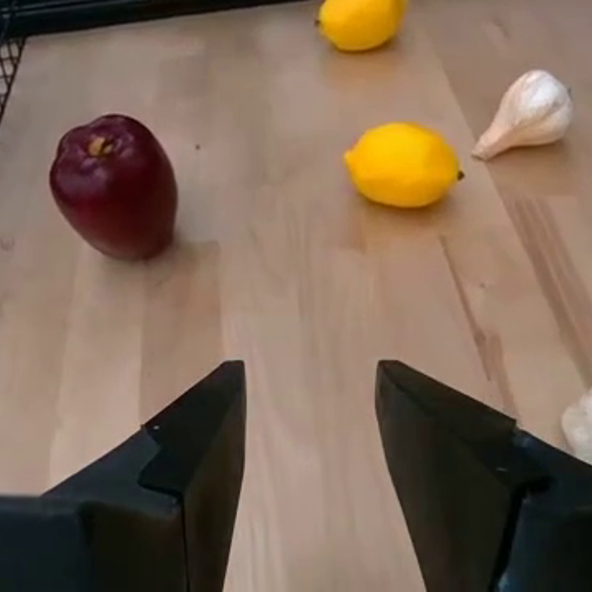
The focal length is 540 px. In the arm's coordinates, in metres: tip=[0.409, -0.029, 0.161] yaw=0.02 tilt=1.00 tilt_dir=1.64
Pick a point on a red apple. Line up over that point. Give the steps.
Red apple: at (112, 178)
Where the gripper would land: (317, 562)
Offset right in the picture ≈ -0.099 m
Offset up in the picture ≈ 0.176 m
Picture right, in the arm's axes = (cos(yaw), sin(yaw)) = (cos(0.02), sin(0.02)) = (1.000, 0.020)
Picture up, in the arm's axes = (-sin(yaw), cos(yaw)) = (-0.020, 1.000)
Move = offset right · picture right + offset up · picture up = -0.099 · (1.000, 0.020) + 0.176 · (-0.020, 1.000) = (-0.103, 0.174) m
New position = tip + move = (0.409, -0.029) + (-0.103, 0.174) = (0.306, 0.145) m
Distance to move = √((-0.103)² + 0.174²) = 0.202 m
Lined up before moving (within 0.02 m)? 0.202 ≥ 0.02, so no
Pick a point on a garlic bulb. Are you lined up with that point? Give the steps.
Garlic bulb: at (535, 112)
Where the gripper would land: (317, 562)
Offset right in the picture ≈ 0.156 m
Offset up in the picture ≈ 0.252 m
Picture right, in the arm's axes = (cos(yaw), sin(yaw)) = (cos(0.02), sin(0.02)) = (1.000, 0.020)
Picture up, in the arm's axes = (-sin(yaw), cos(yaw)) = (-0.020, 1.000)
Move = offset right · picture right + offset up · picture up = 0.156 · (1.000, 0.020) + 0.252 · (-0.020, 1.000) = (0.151, 0.255) m
New position = tip + move = (0.409, -0.029) + (0.151, 0.255) = (0.560, 0.226) m
Distance to move = √(0.151² + 0.255²) = 0.296 m
Lined up (within 0.02 m)? 0.296 ≥ 0.02, so no
